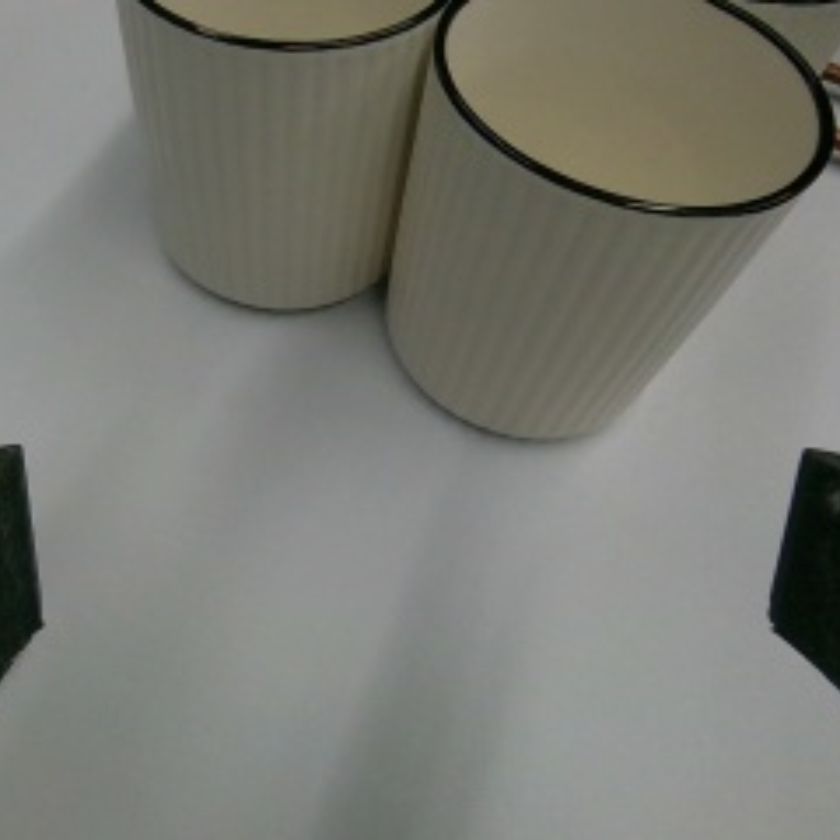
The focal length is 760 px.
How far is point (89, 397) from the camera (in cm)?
22.4
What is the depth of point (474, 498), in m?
0.216
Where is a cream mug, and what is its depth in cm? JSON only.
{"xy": [621, 145], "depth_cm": 22.1}
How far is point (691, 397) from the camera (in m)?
0.241
